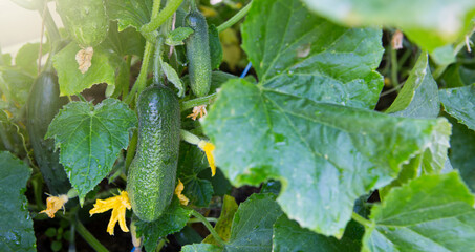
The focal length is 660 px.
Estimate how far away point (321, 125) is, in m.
0.486
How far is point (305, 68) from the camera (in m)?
0.516
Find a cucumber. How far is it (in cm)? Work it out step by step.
Location: (155, 153)
Endpoints: (148, 221), (162, 85)
Size in the image = sqrt((162 - 148)**2 + (221 - 85)**2) = 137 px
Physical size ~ 11.9 cm
Distance from the camera = focal length * physical size / size in the image = 660 * 11.9 / 137 = 57.3 cm
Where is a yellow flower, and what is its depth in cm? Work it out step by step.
Location: (116, 210)
Endpoints: (111, 197), (113, 234)
Size in the image = sqrt((113 - 111)**2 + (234 - 197)**2) = 37 px
Physical size ~ 3.4 cm
Distance from the camera = focal length * physical size / size in the image = 660 * 3.4 / 37 = 60.6 cm
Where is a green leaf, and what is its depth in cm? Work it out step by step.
Location: (312, 148)
Endpoints: (203, 129), (443, 148)
Size in the image = sqrt((443 - 203)**2 + (148 - 129)**2) = 241 px
Physical size ~ 17.2 cm
Distance from the camera = focal length * physical size / size in the image = 660 * 17.2 / 241 = 47.1 cm
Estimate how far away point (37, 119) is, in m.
0.660
